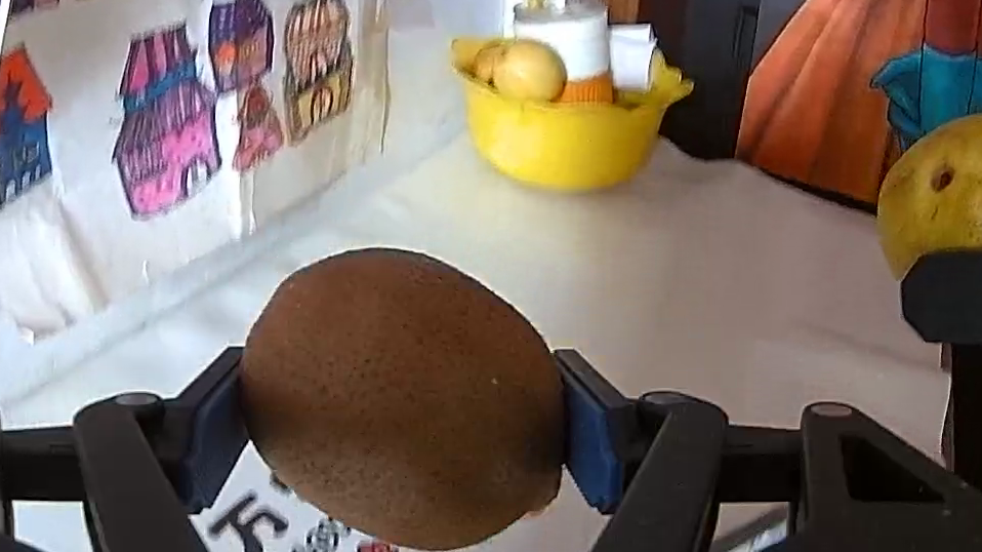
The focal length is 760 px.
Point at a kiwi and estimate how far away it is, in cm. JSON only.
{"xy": [401, 397], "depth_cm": 11.4}
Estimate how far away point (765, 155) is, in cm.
91.5
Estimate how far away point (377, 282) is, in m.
0.128
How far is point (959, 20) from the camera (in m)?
0.708
